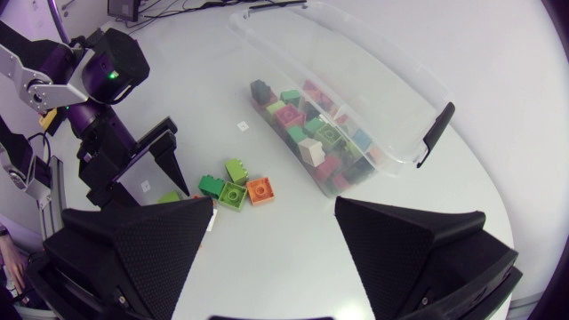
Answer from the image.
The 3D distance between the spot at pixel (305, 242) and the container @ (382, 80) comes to 26.6cm.
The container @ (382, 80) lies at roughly 26.9cm from the camera.
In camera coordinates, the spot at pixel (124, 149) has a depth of 17.1cm.
